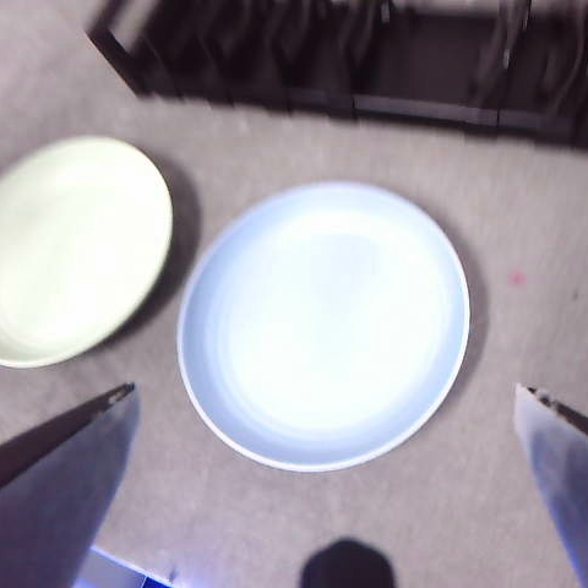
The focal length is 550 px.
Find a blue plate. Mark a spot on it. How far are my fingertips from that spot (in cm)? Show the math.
Where the fingertips would meet: pixel (340, 398), depth ≈ 13.4 cm
Blue plate: pixel (325, 321), depth ≈ 38.7 cm
Ahead = object depth − fingertip depth = 38.7 − 13.4 = 25.3 cm
Right of the fingertips ≈ -1.1 cm
Down from the fingertips ≈ -0.5 cm
Straight-line distance = √(ahead² + right² + down²) = √(25.3² + (-1.1)² + (-0.5)²) = 25.3 cm
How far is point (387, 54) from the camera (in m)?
0.450
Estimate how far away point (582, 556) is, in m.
0.085
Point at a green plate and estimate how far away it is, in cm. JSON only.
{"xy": [59, 249], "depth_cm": 46.7}
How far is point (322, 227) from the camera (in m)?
0.416
